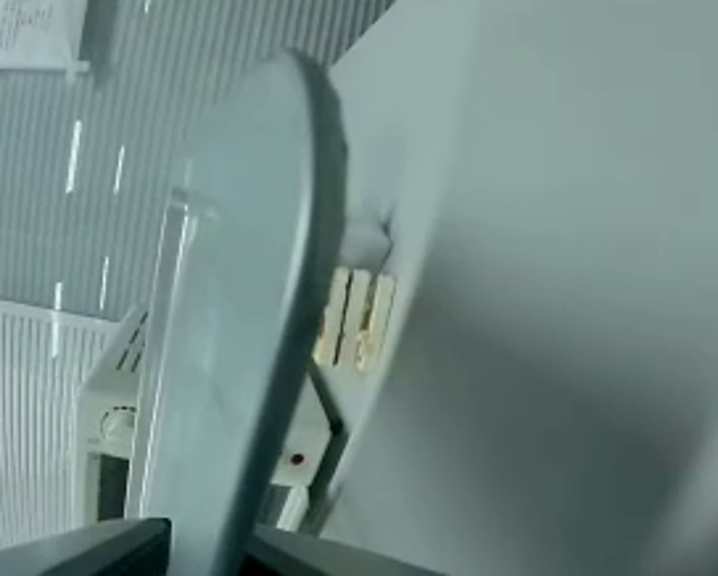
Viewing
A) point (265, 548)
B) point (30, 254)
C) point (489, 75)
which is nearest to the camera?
point (265, 548)

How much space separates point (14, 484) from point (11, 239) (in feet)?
2.291

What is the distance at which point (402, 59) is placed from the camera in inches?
17.05

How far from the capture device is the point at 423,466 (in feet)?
0.878

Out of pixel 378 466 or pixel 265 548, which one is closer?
pixel 265 548

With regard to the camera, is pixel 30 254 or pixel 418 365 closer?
pixel 418 365

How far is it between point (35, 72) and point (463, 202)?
0.828 meters

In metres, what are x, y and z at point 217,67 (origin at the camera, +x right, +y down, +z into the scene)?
(-0.243, -0.439, 0.705)

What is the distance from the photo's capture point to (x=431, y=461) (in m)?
0.262

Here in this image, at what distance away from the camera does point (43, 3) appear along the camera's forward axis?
1.777ft

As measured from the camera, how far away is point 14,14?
52.2 centimetres

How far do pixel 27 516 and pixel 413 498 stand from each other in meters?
1.168

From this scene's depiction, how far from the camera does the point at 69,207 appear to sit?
0.655m

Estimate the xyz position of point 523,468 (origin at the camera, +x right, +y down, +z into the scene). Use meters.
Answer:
(0.086, 0.085, 0.195)

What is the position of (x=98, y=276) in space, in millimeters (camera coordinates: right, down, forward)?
(-526, -36, 702)

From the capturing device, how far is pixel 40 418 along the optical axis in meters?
0.709

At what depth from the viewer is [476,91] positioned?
30.1cm

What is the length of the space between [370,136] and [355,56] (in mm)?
206

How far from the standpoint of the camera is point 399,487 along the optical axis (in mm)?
283

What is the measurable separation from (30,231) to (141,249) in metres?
0.251

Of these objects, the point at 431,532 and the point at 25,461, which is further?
the point at 25,461

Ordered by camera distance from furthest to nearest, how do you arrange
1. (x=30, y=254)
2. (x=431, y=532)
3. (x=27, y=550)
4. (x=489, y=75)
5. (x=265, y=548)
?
(x=30, y=254), (x=489, y=75), (x=431, y=532), (x=265, y=548), (x=27, y=550)

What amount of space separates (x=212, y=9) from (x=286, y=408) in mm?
873
